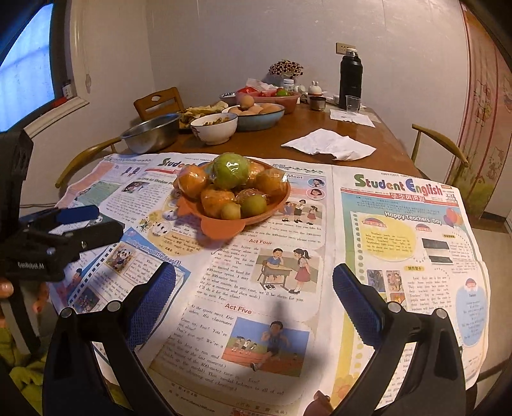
**Turning the picture 90 degrees clockwise into portrait, which half would hold the plastic cup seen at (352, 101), the bottom or top?**
bottom

**Would panning the wrist camera slightly left bring the steel bowl seen at (157, 133) nearer the image centre?**
yes

**Would a gripper nudging the steel bowl seen at (157, 133) straight to the image's vertical midline push it left or right?**
right

**With col = int(2 * x / width), which index would the plastic cup get, column 1 or column 0?**
column 1

